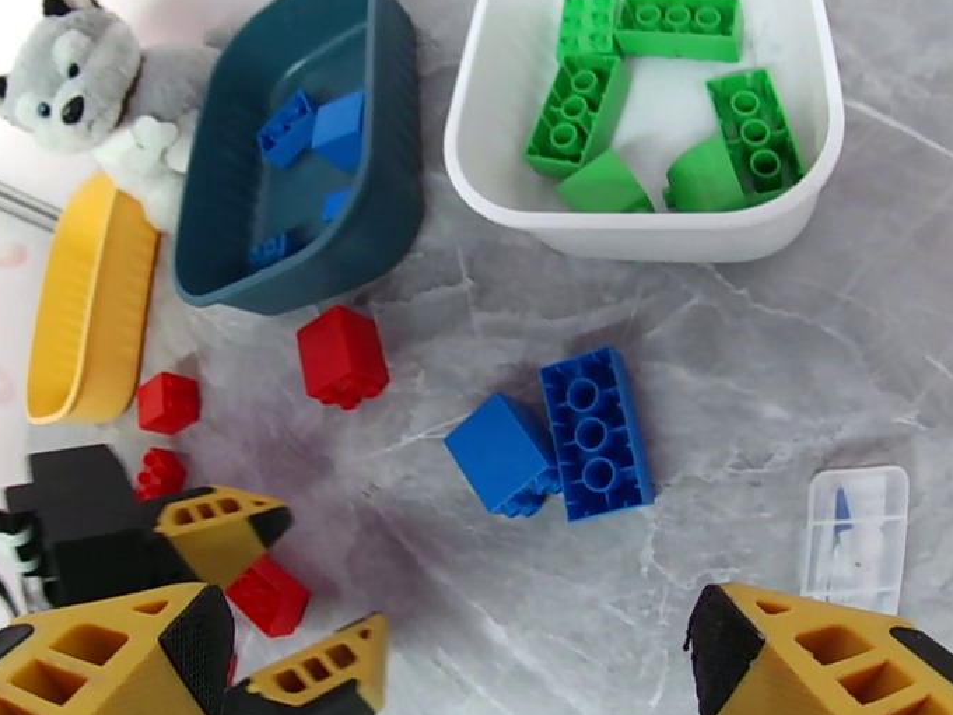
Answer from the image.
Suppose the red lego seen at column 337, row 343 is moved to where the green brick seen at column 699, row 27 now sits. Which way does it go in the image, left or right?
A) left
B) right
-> B)
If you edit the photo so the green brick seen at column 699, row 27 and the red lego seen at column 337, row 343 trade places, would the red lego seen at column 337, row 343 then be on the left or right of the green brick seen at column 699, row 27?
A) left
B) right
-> B)
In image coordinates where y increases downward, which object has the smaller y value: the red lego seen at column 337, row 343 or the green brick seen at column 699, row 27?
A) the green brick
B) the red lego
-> A)
